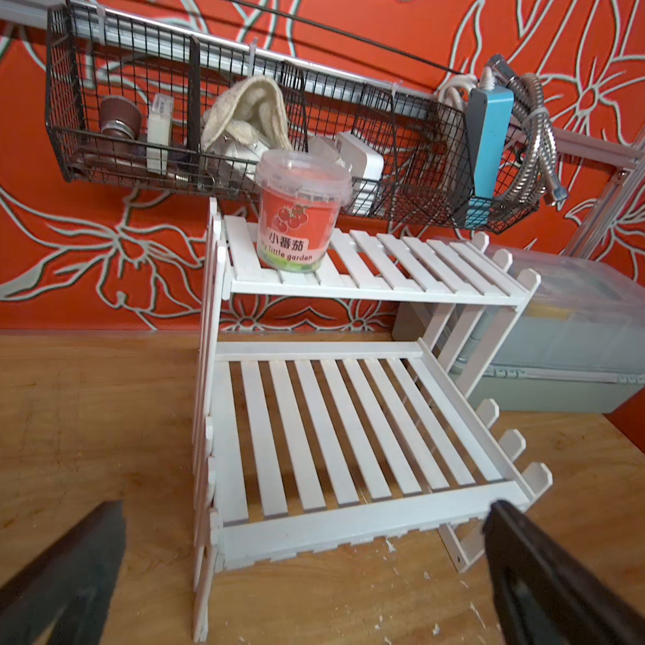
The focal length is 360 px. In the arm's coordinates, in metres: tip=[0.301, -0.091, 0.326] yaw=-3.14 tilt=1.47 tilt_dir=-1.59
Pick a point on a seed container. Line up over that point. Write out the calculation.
Seed container: pixel (301, 222)
Spot straight below the gripper: below the picture
Error right in the picture ≈ -0.001 m
Error up in the picture ≈ 0.189 m
Picture right, in the arm's axes = (cos(yaw), sin(yaw)) = (cos(-3.14), sin(-3.14)) = (-1.000, -0.002)
Picture up, in the arm's axes = (-sin(yaw), cos(yaw)) = (0.002, -1.000)
Move = error right × picture right + error up × picture up = -0.001 × (-1.000, -0.002) + 0.189 × (0.002, -1.000) = (0.001, -0.189) m
Target = tip + move = (0.301, -0.091) + (0.001, -0.189) = (0.302, -0.280) m
Length of the move = √(0.001² + (-0.189)²) = 0.189 m
Already lined up (within 0.02 m)? 0.189 ≥ 0.02, so no
